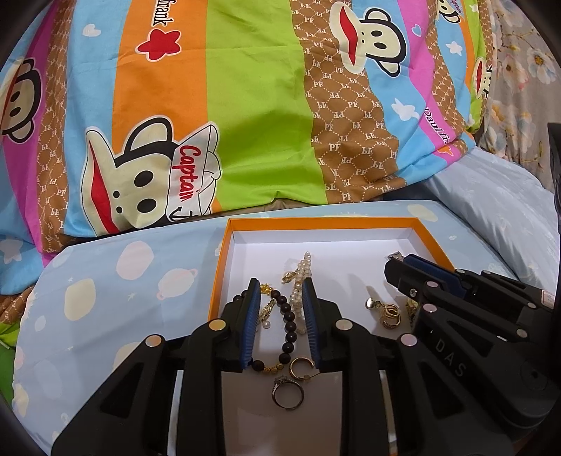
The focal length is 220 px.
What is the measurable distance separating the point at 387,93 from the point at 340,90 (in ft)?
0.38

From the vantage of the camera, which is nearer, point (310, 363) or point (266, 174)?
point (310, 363)

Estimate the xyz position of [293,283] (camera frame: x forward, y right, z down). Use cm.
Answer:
(17.9, 1.1, 4.8)

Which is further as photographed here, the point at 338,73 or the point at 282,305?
the point at 338,73

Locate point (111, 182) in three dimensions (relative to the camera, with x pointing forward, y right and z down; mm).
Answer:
(205, -211, -56)

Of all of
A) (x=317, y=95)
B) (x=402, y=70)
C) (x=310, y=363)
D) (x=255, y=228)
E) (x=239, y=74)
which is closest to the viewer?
(x=310, y=363)

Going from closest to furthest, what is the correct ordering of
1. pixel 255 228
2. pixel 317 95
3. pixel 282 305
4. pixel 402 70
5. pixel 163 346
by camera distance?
pixel 163 346
pixel 282 305
pixel 255 228
pixel 317 95
pixel 402 70

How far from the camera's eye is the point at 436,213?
275 millimetres

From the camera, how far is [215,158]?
26.9cm

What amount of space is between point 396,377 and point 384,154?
1.004ft

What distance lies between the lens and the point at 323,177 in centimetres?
28.6

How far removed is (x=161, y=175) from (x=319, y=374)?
27.5 cm

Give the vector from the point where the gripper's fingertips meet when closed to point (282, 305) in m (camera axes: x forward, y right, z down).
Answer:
(0.025, 0.001, 0.024)

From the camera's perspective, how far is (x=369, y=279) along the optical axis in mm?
183

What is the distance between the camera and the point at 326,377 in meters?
0.12

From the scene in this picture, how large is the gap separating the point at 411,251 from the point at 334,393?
171 mm

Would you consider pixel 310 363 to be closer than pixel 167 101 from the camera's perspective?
Yes

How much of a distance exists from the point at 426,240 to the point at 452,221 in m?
0.13

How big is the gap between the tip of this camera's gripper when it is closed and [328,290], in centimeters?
6.3

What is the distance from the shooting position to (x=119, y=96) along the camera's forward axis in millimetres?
182

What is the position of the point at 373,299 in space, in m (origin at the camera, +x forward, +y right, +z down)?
(0.167, 0.080, 0.061)

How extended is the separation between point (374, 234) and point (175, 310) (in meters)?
0.21

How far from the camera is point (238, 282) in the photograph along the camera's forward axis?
17.7 cm

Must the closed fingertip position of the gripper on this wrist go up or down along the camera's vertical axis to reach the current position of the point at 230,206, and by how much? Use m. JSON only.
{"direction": "up", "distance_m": 0.062}

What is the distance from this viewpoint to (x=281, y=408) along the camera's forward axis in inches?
3.96

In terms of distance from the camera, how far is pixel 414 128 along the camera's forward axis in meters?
0.32

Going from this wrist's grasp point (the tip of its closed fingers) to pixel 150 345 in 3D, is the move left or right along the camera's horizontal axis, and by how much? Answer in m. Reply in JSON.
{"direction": "left", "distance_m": 0.045}
